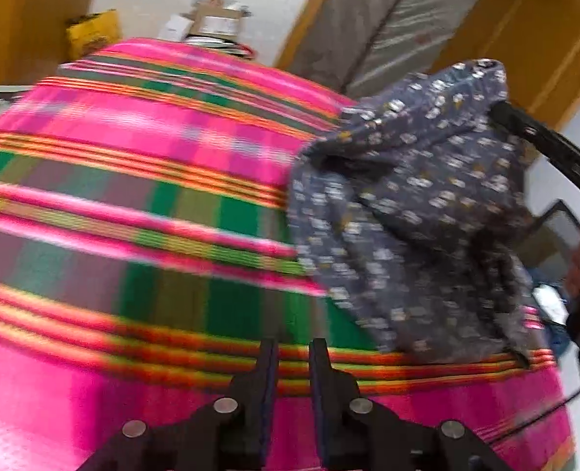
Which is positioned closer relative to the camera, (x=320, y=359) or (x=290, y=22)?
(x=320, y=359)

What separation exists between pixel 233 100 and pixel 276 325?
299mm

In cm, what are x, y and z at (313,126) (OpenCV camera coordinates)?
(3.1, -15.1, 39.2)

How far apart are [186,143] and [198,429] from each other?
0.776 ft

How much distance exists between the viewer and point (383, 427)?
0.210 ft

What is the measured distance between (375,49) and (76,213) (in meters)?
1.700

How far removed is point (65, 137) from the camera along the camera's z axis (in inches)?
7.57

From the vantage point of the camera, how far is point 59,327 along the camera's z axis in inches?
4.26

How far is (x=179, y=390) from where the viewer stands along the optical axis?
0.382ft

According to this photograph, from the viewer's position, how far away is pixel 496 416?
0.176 m

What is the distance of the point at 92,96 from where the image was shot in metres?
0.247

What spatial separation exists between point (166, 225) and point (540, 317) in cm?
87.9

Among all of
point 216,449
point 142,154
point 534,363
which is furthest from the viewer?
point 534,363

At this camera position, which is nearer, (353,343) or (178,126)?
(353,343)

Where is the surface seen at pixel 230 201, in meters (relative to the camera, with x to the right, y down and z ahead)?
(-0.044, -0.025, 0.217)

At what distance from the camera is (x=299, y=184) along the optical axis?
22.1 cm

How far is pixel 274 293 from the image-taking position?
0.583ft

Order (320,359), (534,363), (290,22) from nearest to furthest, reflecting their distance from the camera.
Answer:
(320,359) < (534,363) < (290,22)

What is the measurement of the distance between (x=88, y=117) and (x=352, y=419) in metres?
0.305

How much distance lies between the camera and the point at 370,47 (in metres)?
1.366

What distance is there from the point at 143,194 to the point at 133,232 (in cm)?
3.6

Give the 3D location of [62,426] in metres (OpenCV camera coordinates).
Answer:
(-0.099, 0.077, 0.079)

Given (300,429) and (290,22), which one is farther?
(290,22)
